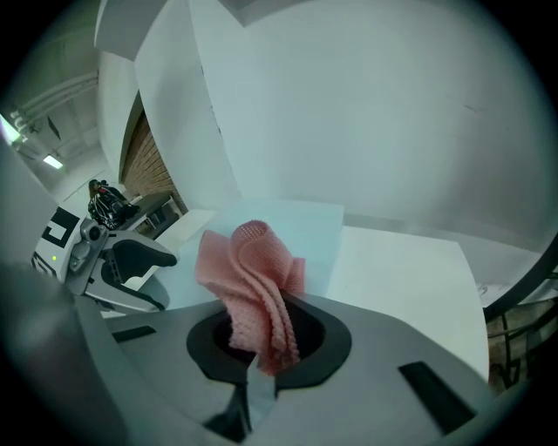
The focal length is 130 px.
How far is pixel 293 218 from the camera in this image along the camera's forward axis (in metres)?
0.210

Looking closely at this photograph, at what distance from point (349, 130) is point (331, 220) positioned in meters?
0.159

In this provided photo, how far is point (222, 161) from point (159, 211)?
38.79 inches

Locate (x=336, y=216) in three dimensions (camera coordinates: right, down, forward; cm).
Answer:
(9.0, -1.0, 19.0)

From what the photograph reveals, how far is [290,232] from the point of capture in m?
0.190

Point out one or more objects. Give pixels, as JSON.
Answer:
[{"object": "cloth", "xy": [248, 262]}]

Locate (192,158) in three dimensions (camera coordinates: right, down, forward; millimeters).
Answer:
(-250, -188, 323)

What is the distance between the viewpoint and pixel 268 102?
186 mm

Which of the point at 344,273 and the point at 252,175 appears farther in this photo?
the point at 252,175

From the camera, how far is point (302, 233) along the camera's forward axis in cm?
18.3

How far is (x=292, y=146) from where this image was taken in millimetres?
226

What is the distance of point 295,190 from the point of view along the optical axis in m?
0.281

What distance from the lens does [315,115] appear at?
18.2cm

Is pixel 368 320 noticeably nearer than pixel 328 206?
Yes

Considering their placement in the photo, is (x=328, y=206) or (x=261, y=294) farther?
(x=328, y=206)

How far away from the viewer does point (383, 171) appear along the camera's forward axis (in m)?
0.210

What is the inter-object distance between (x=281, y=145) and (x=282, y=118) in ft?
0.163

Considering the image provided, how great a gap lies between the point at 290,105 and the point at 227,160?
0.576 ft
